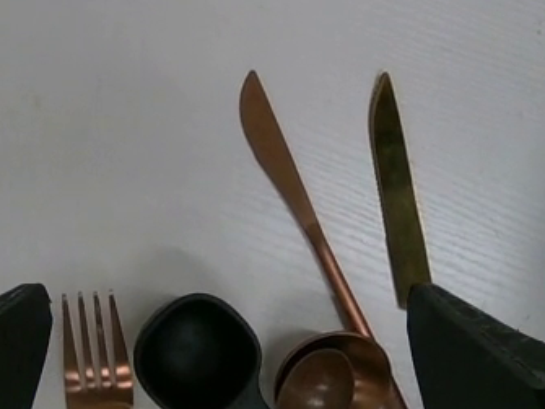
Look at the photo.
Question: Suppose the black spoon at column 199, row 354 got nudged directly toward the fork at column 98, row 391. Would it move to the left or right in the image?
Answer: Left

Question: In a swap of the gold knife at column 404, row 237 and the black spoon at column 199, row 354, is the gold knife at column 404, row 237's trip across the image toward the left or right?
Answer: Left

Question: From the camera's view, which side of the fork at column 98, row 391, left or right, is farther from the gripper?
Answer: Left

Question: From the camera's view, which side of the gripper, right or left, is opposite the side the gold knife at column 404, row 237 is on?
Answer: Left

